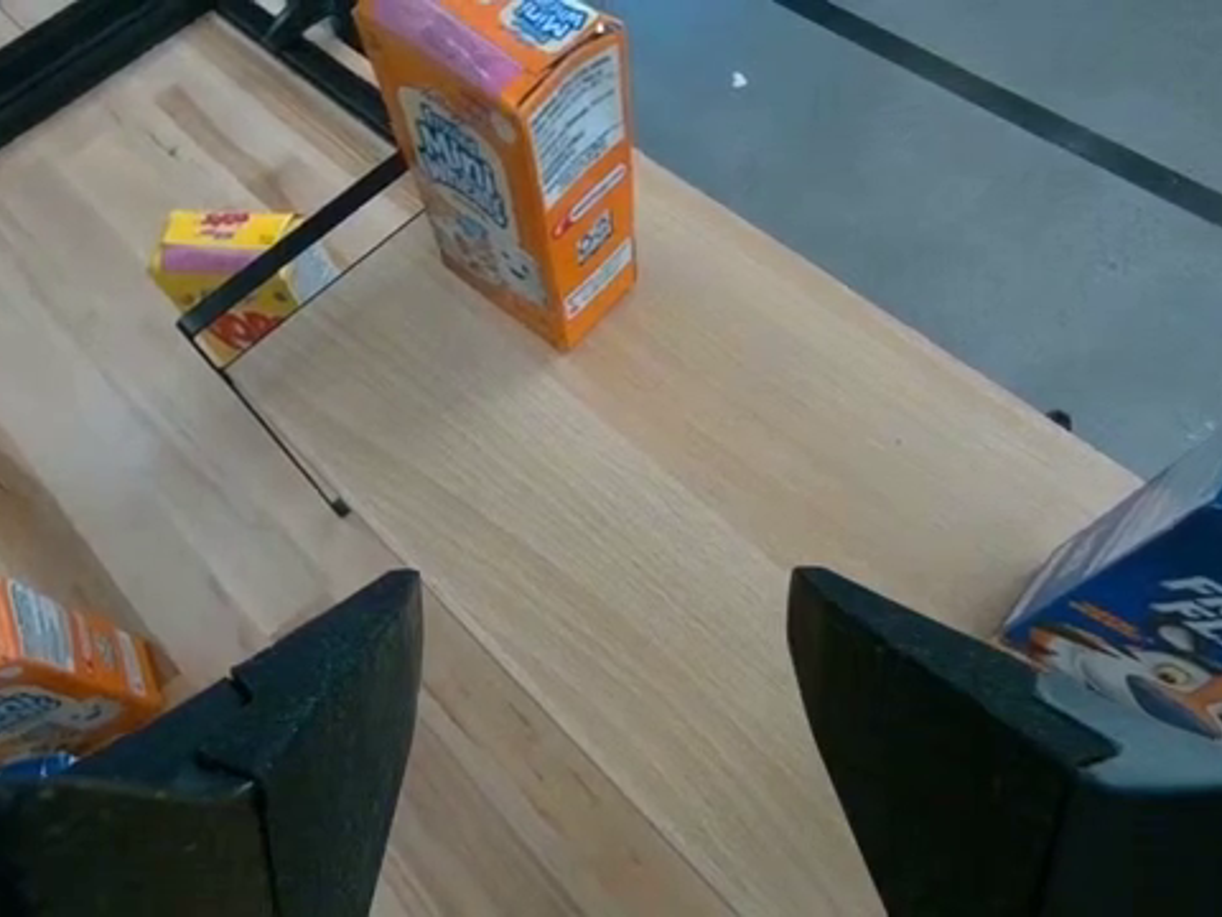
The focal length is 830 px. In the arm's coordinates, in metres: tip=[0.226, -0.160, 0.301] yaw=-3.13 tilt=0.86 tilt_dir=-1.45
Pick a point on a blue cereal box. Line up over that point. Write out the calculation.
Blue cereal box: at (1210, 612)
Where the gripper would land: (639, 776)
Offset right in the image ~ 0.121 m
Offset up in the image ~ 0.019 m
Image right, in the arm's axes = (cos(yaw), sin(yaw)) = (cos(-3.13), sin(-3.13)) = (-1.000, -0.012)
Image up, in the arm's axes = (-sin(yaw), cos(yaw)) = (0.012, -1.000)
Move = offset right * image right + offset up * image up = 0.121 * (-1.000, -0.012) + 0.019 * (0.012, -1.000) = (-0.121, -0.020) m
Goal = tip + move = (0.226, -0.160) + (-0.121, -0.020) = (0.105, -0.180) m
Length of the move = sqrt((-0.121)**2 + (-0.020)**2) = 0.123 m
Lined up before moving (within 0.02 m)? 0.123 >= 0.02, so no
